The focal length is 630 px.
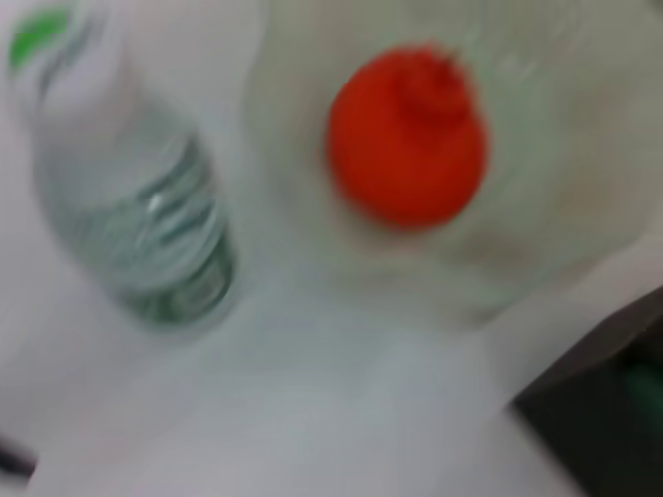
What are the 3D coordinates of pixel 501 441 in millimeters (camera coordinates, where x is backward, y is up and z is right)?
(-318, -97, 82)

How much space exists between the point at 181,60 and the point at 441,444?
0.27 m

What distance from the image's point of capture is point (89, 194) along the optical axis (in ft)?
0.62

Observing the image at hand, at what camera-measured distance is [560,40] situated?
1.194 ft

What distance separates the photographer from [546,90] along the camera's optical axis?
0.38 meters

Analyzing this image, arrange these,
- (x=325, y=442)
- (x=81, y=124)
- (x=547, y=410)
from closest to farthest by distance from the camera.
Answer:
(x=81, y=124) → (x=547, y=410) → (x=325, y=442)

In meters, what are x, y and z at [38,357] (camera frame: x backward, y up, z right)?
(-0.319, -0.054, -0.151)

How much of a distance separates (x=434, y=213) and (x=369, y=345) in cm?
7.7

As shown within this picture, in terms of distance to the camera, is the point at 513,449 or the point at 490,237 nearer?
the point at 513,449

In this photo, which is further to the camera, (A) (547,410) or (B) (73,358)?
(B) (73,358)

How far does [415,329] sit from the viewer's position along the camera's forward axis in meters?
0.34

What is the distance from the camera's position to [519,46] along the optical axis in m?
0.37

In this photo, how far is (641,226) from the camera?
1.193 feet

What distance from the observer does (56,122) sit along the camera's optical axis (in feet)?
0.53

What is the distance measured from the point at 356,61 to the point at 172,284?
7.57 inches

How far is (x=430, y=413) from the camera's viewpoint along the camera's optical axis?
321 mm

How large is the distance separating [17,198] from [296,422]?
0.20 metres

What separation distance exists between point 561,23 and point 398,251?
0.526ft

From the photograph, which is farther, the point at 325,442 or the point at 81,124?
the point at 325,442

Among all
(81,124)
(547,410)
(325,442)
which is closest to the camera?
(81,124)

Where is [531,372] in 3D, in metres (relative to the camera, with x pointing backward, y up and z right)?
(-0.331, -0.064, 0.101)

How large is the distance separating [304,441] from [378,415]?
4.0 centimetres

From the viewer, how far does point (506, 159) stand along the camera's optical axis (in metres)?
0.37
